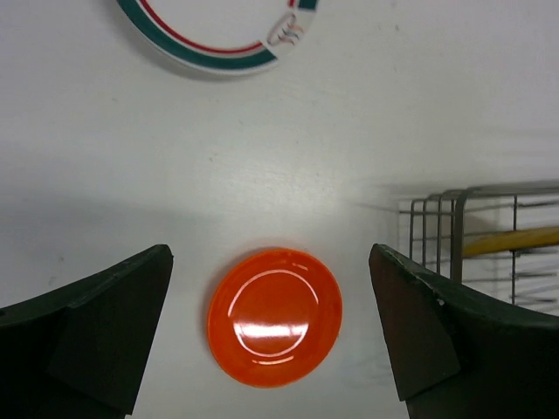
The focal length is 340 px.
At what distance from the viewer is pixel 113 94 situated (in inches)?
12.05

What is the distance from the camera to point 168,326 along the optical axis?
337 mm

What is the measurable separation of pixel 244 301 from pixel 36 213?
0.208 m

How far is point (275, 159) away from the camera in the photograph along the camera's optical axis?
1.178 feet

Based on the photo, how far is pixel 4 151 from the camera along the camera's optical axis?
0.284 meters

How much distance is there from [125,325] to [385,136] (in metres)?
0.361

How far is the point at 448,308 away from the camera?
8.0cm

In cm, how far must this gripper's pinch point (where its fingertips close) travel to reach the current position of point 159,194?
21.1

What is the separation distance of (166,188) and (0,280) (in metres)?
0.159

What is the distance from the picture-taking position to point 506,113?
45.6 cm

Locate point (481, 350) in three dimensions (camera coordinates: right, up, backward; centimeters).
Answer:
(3.9, -2.7, -6.6)

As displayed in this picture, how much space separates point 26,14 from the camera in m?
0.281

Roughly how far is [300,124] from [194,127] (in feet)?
0.366

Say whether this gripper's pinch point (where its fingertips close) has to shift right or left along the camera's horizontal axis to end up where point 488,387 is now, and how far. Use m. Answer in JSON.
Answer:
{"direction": "right", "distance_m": 0.047}

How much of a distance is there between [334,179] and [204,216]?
14.7 cm

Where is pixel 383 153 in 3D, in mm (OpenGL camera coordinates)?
(119, 72, -400)

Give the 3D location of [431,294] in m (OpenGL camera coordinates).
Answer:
(0.039, -0.021, -0.089)

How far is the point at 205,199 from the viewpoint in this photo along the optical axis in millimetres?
339

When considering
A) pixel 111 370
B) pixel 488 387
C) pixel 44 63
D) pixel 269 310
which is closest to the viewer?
pixel 488 387

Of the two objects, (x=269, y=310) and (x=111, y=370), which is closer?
(x=111, y=370)

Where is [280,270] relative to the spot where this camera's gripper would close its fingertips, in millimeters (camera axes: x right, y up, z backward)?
(5, -43, -214)

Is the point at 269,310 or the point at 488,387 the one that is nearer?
the point at 488,387

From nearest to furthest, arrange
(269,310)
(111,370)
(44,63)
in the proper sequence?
(111,370) < (44,63) < (269,310)

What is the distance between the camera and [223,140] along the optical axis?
340 mm

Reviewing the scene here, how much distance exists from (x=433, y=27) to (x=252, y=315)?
0.401 metres

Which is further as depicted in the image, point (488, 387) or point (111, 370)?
point (111, 370)

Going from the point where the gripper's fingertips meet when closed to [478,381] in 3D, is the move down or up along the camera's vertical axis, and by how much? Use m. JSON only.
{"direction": "down", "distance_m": 0.017}
